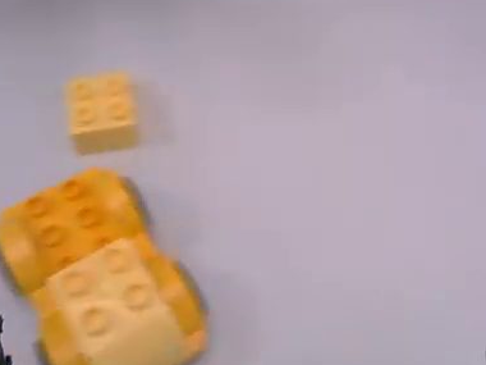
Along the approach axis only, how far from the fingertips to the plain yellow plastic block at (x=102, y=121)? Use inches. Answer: 6.3 in
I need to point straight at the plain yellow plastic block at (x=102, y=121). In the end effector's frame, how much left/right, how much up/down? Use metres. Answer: left: 0.070 m, down: 0.022 m
